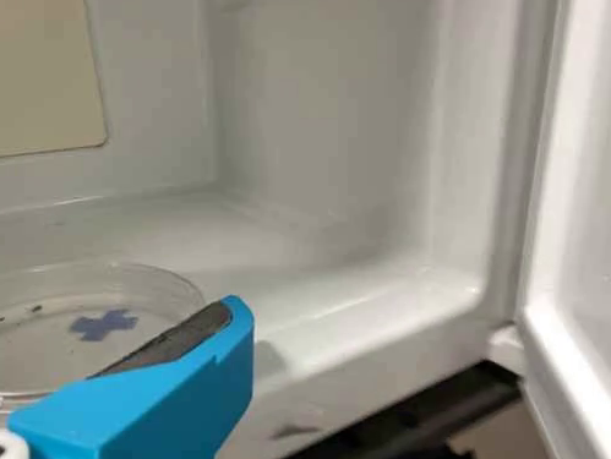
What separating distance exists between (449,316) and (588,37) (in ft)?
0.38

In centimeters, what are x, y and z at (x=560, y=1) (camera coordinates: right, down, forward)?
(8.5, -7.6, 19.1)

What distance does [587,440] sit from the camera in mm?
162

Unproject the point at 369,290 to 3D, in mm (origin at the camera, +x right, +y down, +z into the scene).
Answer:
(30, 28, 255)

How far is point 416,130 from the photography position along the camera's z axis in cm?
24.9

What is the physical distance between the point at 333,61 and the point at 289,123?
6.1 centimetres

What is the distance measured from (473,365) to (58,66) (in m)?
0.33

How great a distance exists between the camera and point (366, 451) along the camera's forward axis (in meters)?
0.22

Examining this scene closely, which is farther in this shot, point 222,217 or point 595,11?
point 222,217

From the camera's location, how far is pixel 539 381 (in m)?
0.21

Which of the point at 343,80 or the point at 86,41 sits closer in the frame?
the point at 343,80

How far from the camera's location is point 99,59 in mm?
393

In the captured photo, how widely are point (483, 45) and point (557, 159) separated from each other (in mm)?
50

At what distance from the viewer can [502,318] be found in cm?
24.7

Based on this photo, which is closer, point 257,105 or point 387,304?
point 387,304

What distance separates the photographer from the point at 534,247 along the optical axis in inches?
8.67

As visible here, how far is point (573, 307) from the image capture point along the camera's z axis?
19.8 cm
